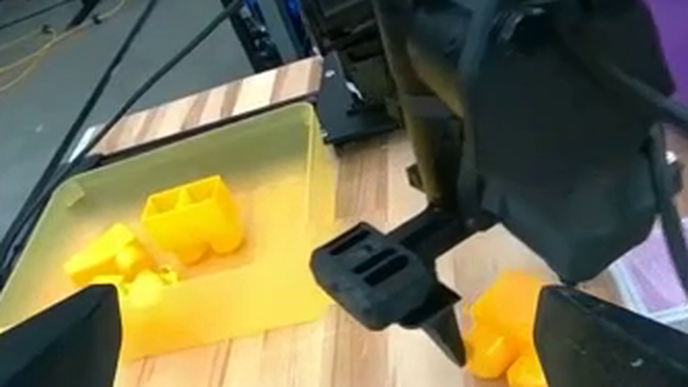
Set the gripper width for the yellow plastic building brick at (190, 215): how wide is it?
About 0.073 m
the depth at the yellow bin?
About 0.437 m
